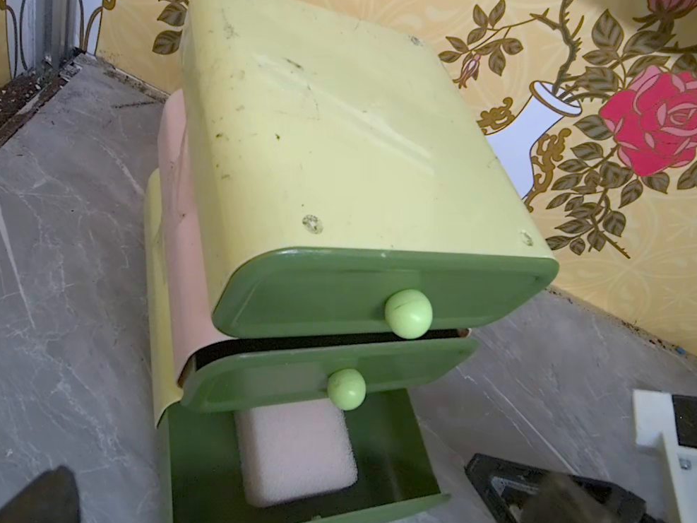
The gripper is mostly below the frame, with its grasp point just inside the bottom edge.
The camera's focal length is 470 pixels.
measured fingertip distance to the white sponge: 23.0 cm
